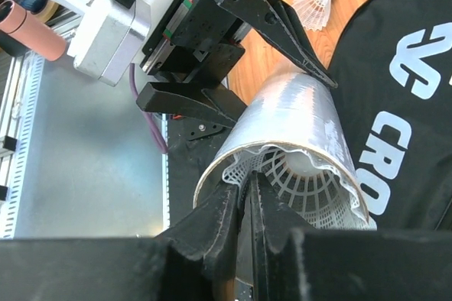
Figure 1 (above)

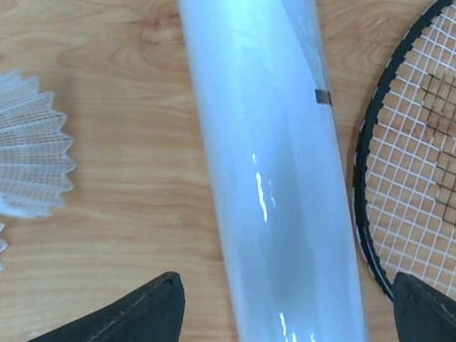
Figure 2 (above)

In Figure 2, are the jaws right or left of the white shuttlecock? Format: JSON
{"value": "right"}

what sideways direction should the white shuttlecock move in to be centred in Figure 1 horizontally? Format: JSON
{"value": "left"}

